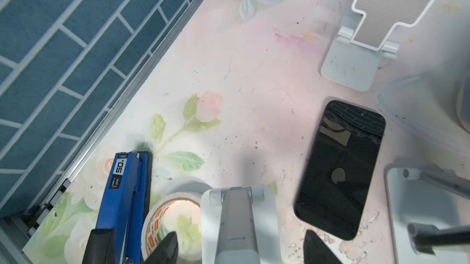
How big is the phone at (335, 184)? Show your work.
Physical span ~ 14.9 cm
Edges: (322, 229), (359, 107)
Span in pixels = sqrt((359 - 322)**2 + (229 - 107)**2) = 127 px
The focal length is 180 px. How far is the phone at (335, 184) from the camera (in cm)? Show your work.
Depth = focal length * physical span / span in pixels = 180 * 14.9 / 127 = 21.1 cm
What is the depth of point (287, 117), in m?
0.25
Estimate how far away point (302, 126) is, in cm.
24.9
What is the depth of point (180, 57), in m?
0.30
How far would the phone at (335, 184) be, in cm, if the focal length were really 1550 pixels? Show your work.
Depth = focal length * physical span / span in pixels = 1550 * 14.9 / 127 = 181.9 cm
